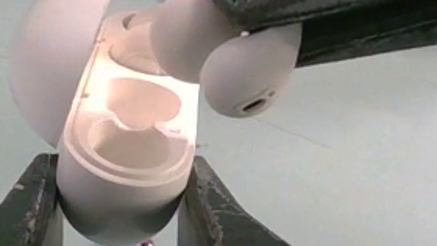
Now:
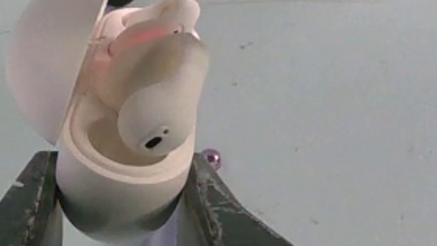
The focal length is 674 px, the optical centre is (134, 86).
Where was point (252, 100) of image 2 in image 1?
hidden
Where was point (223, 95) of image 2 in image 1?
hidden
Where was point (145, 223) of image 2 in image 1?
on the gripper
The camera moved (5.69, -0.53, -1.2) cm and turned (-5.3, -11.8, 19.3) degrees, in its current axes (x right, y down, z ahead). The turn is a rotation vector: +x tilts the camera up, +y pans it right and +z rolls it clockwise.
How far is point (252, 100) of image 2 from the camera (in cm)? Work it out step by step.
Same point in image 1: hidden, so can't triangulate
Depth by eye ≈ 37.9 cm
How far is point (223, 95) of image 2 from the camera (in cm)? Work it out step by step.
Same point in image 1: hidden, so can't triangulate
Depth by eye ≈ 38.0 cm
